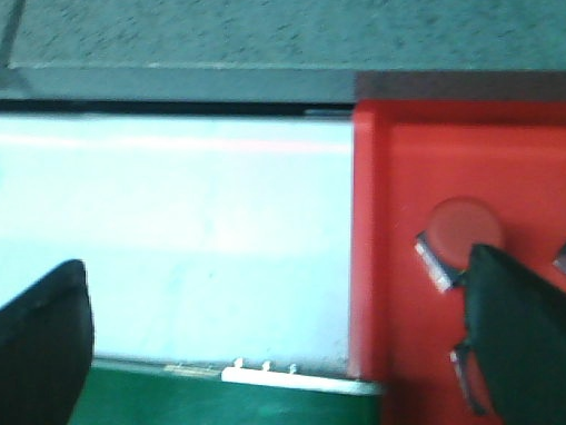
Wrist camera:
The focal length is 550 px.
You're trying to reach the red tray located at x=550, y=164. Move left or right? right
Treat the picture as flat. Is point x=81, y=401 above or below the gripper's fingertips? below
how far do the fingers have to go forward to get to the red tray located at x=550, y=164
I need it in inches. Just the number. 9.1
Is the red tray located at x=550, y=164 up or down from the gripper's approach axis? down
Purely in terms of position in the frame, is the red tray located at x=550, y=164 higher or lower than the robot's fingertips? higher
